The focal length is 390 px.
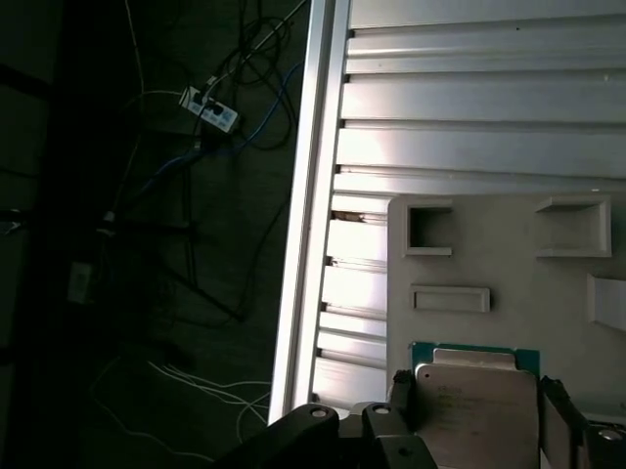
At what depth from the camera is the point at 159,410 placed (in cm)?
120.1

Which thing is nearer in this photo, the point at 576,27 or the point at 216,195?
the point at 576,27

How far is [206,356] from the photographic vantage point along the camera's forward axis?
3.797 ft

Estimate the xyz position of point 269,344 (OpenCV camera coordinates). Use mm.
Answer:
(-120, 293, 1110)

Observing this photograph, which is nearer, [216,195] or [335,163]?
[335,163]

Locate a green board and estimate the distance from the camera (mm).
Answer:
[476, 405], 155 mm

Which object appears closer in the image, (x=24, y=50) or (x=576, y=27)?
(x=576, y=27)

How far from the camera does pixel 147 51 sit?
4.177ft

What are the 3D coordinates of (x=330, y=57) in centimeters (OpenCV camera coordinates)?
(1.6, -15.9, 33.1)

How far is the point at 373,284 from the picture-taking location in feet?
1.03

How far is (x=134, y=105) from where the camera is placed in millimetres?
1280

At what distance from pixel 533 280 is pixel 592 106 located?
0.428 ft

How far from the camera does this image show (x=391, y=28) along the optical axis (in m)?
0.32

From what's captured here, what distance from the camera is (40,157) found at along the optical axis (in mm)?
1375

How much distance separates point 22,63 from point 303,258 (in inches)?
55.10

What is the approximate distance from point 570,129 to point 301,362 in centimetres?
27.2

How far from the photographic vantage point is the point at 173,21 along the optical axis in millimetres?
1245

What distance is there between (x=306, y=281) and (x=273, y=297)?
804mm
